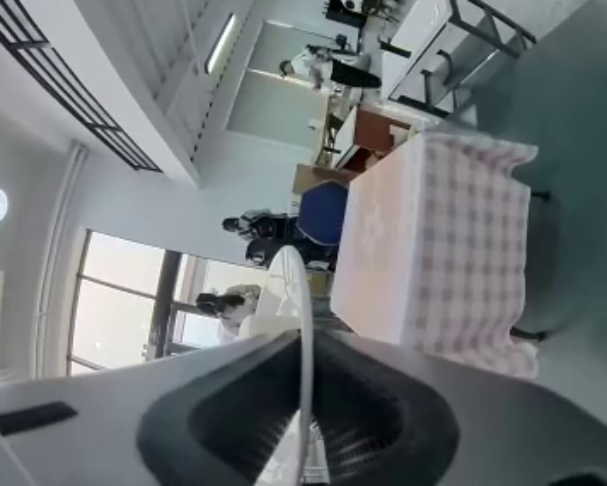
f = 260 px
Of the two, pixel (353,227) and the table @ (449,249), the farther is pixel (353,227).
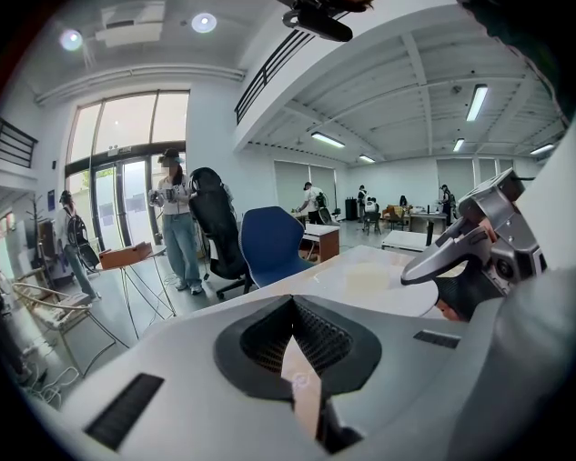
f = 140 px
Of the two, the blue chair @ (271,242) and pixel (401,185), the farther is pixel (401,185).
